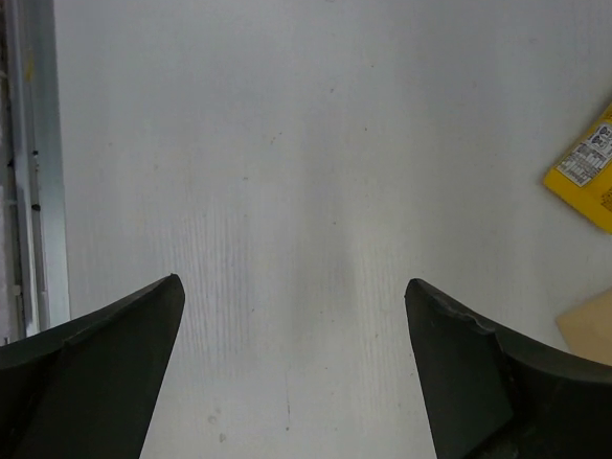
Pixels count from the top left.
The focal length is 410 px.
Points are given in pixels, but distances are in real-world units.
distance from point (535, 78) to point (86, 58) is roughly 32.8 cm
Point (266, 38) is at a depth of 30.1 cm.
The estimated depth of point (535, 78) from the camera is 29.7 cm.
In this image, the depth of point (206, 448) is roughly 29.4 cm.
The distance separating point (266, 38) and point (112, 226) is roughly 17.7 cm.
